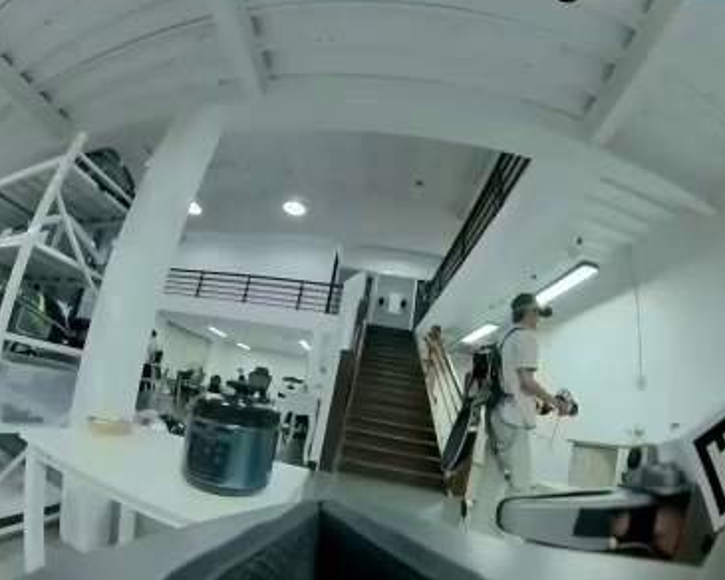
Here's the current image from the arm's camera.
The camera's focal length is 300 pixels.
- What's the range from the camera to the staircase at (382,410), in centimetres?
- Roughly 393.8 cm.
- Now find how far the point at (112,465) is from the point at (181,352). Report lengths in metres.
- About 8.220 m, straight-line.
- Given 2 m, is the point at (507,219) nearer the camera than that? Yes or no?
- No
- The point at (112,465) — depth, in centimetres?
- Roughly 52.8 cm from the viewpoint.
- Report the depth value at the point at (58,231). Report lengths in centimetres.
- 105.9 cm.
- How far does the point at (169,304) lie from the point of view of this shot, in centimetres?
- Roughly 699.9 cm.
